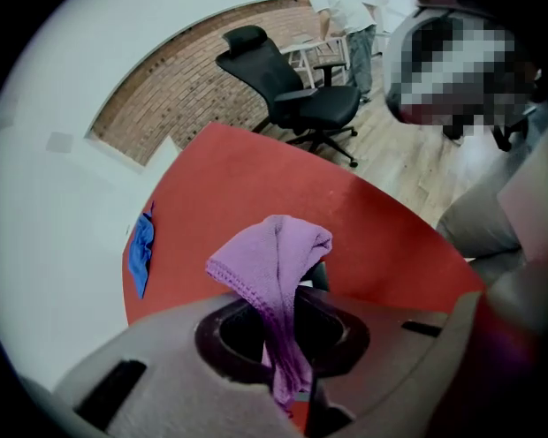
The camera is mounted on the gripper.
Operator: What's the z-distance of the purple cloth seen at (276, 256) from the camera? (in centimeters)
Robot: ~9.9 cm
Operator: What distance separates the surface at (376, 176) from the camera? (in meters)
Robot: ~0.824 m
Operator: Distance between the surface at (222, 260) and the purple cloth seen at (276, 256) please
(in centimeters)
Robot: ~3.9 cm
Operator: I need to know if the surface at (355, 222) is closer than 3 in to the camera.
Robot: No
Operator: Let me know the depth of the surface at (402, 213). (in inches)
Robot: ~4.3 in
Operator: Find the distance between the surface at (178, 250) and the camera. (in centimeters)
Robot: ~23.6 cm
